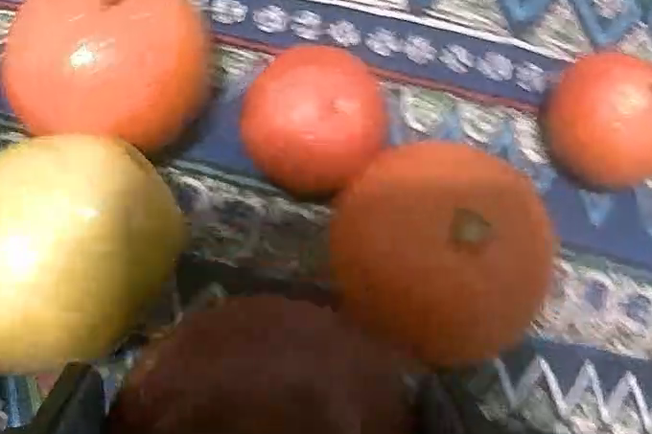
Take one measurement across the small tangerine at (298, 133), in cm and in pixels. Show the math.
Actual size ~ 4.4 cm
Endpoints: (261, 171), (367, 66)
Apparent size = sqrt((367 - 261)**2 + (171 - 66)**2) = 149 px
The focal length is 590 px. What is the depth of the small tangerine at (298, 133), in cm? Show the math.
Depth = focal length * actual size / apparent size = 590 * 4.4 / 149 = 17.4 cm
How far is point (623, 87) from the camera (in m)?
0.153
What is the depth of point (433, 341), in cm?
14.0
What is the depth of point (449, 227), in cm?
13.6
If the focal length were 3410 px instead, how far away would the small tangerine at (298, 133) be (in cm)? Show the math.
Depth = focal length * actual size / apparent size = 3410 * 4.4 / 149 = 100.7 cm
